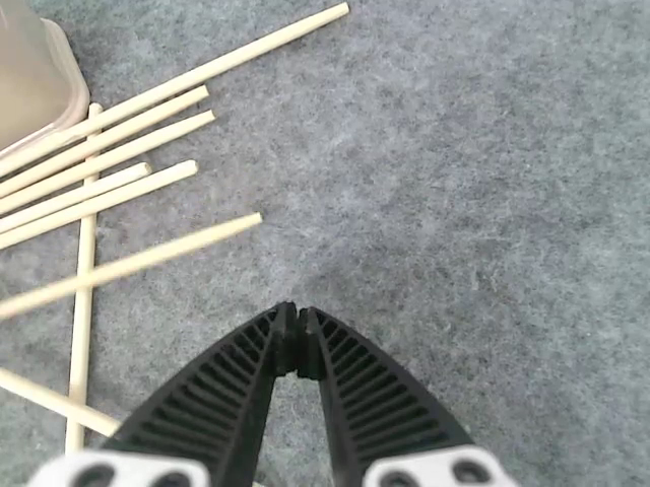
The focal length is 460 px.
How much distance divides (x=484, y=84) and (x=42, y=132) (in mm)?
184

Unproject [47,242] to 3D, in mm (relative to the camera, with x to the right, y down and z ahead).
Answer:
(-118, 0, 188)

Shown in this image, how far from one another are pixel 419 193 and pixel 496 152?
31mm

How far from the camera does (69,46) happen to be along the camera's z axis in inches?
8.44

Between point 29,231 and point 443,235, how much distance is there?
0.529 feet

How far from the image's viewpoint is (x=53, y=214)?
0.183 metres

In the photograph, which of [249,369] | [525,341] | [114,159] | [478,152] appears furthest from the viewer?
[114,159]

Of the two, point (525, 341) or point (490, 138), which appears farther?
point (490, 138)

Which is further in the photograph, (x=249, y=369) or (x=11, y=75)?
(x=11, y=75)

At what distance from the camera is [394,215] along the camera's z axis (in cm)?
16.6

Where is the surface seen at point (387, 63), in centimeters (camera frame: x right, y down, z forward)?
(2.1, -7.3, 18.5)

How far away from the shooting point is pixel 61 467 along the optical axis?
0.068 metres

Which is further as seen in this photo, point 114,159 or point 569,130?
point 114,159

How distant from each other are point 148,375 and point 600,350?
151mm

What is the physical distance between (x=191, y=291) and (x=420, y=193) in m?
0.092

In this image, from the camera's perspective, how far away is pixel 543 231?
15.6 centimetres

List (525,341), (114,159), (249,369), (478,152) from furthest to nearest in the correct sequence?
(114,159)
(478,152)
(525,341)
(249,369)

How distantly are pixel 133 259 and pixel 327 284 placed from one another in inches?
3.00

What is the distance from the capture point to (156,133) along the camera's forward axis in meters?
0.188

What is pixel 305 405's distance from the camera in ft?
0.498

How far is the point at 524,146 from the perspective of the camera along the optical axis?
16.6 centimetres

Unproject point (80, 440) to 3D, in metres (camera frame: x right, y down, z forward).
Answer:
(-0.089, 0.069, 0.160)

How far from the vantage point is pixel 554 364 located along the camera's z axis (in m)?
0.143
